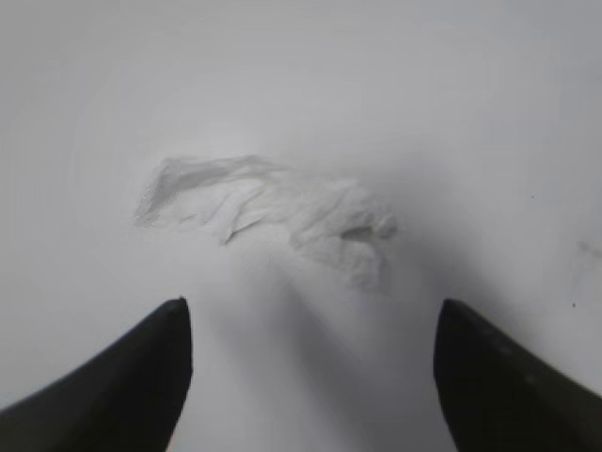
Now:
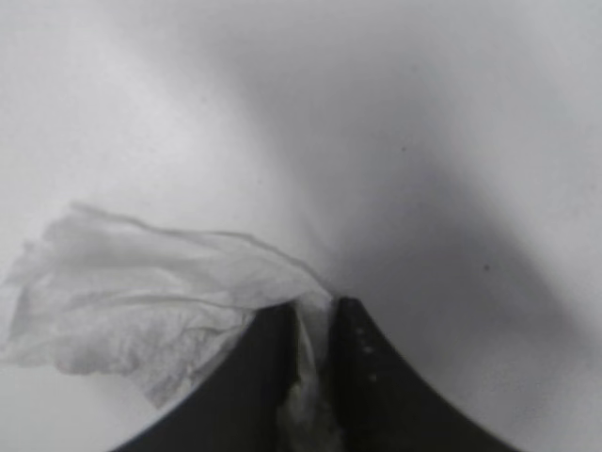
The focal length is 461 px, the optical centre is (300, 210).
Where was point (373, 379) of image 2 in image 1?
on the gripper
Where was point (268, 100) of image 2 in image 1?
[322, 102]
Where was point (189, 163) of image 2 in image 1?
[281, 132]
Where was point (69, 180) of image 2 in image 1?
[222, 136]
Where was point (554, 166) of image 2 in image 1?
[474, 143]
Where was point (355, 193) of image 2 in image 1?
[366, 152]
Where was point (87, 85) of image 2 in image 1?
[238, 92]
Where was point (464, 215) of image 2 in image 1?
[426, 167]
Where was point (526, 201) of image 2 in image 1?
[461, 162]
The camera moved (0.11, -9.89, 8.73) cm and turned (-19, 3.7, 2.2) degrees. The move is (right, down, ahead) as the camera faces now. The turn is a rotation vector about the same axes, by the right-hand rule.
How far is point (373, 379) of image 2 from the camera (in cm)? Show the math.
In image 1: it moves with the camera, so can't triangulate
Estimated depth ≈ 8.1 cm
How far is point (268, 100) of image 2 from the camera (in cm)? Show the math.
In image 1: (322, 102)
Lens distortion: small
Corrected for the turn = (322, 102) rotated by (19, -3.7, -2.2) degrees = (285, -80)
Shift in y = -80 − 100 = -180 px
Pixels from centre = -80 − 210 = -290 px
Depth = (focal length × move down − pixels from centre × move ahead) / shift = (461 × (-9.89) − (-290) × 8.73) / (-180) = (-4559.29 − (-2531.7)) / (-180) = -2027.59 / (-180) = 11.3 cm
